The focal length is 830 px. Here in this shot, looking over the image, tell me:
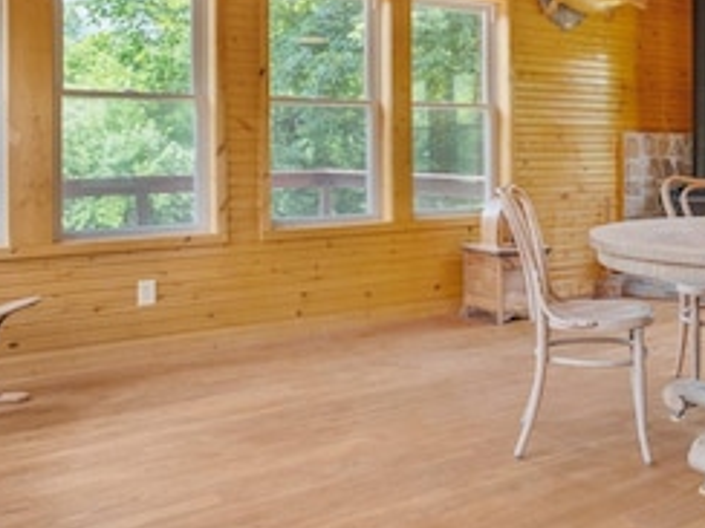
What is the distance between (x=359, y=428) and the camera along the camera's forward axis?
3.40 metres

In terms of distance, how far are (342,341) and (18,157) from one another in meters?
1.89

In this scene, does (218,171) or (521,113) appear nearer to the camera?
(218,171)

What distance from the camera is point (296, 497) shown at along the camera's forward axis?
109 inches

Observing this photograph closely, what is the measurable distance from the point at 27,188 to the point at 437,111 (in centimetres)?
242

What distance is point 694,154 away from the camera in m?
5.98

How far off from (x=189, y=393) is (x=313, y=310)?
3.93 ft

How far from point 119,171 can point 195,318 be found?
2.86 feet

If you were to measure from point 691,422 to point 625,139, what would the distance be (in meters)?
3.39

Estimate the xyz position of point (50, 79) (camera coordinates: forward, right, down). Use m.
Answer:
(4.34, -1.43, -0.93)

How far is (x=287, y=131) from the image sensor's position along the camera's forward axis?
16.4 ft

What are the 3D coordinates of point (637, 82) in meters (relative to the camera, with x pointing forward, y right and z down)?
(6.07, 2.21, -1.41)

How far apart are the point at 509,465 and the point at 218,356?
2.22 meters

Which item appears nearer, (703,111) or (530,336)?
(530,336)

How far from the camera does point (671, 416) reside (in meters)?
3.20

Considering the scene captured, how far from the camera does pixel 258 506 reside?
2.74 metres

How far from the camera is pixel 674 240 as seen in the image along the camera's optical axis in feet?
8.28

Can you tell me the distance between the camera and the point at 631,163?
6.06 m

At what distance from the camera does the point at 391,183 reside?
5.25 m

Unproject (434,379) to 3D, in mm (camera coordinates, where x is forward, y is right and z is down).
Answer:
(4023, 416, 531)
